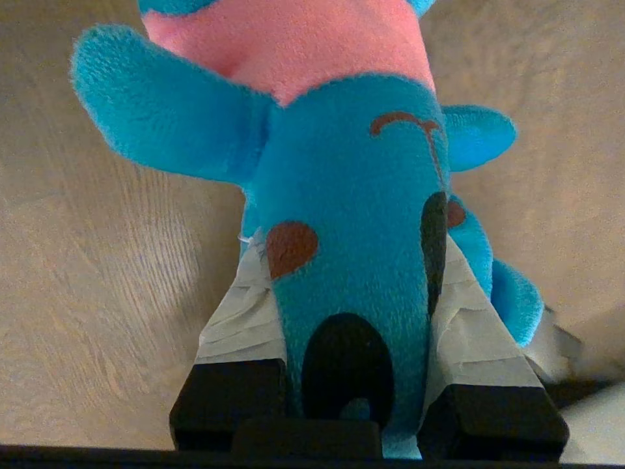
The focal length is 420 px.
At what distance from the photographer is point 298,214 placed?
92 mm

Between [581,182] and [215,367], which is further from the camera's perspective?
[581,182]

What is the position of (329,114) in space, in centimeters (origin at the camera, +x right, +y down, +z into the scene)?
(0.4, -2.7, 9.5)

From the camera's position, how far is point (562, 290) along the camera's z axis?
910 mm

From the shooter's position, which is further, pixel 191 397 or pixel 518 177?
pixel 518 177

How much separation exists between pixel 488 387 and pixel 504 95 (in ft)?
2.174

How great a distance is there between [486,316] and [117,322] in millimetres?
608

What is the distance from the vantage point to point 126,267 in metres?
0.563

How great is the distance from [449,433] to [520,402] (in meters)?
0.013

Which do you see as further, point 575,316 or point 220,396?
point 575,316

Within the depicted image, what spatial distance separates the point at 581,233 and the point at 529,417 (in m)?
0.915

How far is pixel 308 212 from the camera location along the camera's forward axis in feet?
0.300

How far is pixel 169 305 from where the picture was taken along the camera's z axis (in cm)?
61.4

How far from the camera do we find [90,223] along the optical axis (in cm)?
51.9

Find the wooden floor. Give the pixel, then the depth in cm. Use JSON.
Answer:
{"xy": [20, 260], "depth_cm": 51.5}

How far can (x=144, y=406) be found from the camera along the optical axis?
0.691 meters

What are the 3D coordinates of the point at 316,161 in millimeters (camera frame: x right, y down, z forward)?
(1, -16, 93)

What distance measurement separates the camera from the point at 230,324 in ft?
0.290
